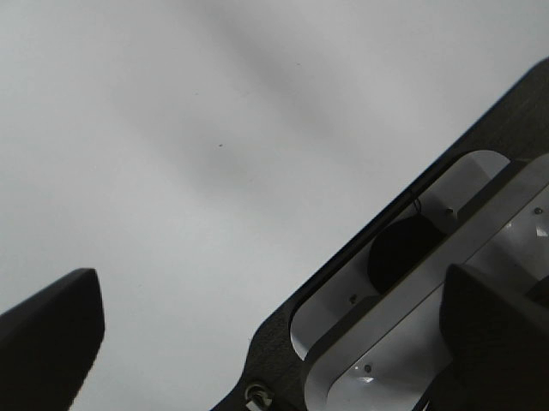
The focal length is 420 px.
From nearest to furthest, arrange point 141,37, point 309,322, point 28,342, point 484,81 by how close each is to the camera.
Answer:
point 28,342 < point 141,37 < point 484,81 < point 309,322

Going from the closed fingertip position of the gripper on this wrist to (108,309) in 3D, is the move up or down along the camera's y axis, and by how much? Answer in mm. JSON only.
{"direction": "down", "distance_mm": 63}

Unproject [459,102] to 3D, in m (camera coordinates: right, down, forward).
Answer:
(0.150, -0.068, 0.342)

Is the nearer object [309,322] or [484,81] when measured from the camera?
[484,81]

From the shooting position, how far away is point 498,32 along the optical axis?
339 millimetres

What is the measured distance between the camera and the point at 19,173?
32.2 cm

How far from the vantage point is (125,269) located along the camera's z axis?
1.078 feet

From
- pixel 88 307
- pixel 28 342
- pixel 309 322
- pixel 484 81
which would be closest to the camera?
pixel 28 342

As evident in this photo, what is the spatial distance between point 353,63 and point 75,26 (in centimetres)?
21.0

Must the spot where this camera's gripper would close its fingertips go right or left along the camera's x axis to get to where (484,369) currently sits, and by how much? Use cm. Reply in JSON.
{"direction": "right", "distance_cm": 5.0}

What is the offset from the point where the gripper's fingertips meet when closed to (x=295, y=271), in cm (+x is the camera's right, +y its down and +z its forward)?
(1.8, 3.6, 21.9)

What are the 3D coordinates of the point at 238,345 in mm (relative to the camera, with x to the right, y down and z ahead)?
(-27, 125, 335)

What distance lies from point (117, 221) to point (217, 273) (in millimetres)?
87

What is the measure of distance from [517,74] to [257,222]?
0.792ft

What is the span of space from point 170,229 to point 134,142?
0.07 metres

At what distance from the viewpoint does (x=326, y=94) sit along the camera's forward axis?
0.33m

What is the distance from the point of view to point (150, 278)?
33.0 cm

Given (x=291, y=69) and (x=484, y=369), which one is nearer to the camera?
(x=484, y=369)

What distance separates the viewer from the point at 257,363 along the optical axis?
1146 millimetres

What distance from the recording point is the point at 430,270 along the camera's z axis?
2.035ft

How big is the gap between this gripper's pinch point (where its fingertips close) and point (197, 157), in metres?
0.22

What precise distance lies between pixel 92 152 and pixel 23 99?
0.204 ft

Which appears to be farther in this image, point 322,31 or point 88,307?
point 322,31

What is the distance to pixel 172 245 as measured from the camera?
12.93 inches

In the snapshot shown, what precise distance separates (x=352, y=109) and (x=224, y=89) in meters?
0.10

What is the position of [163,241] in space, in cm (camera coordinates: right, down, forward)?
(-8.5, 4.2, 32.8)

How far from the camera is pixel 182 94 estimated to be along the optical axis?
1.050 ft
